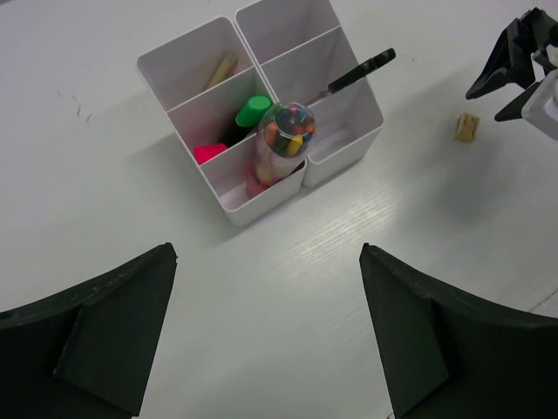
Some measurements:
* **the white organizer tray at 280,34 forward separation from the gripper tips along the tool axis:** 293 millimetres
* **hand lateral shift for the white organizer tray at 280,34:** 7 millimetres to the right
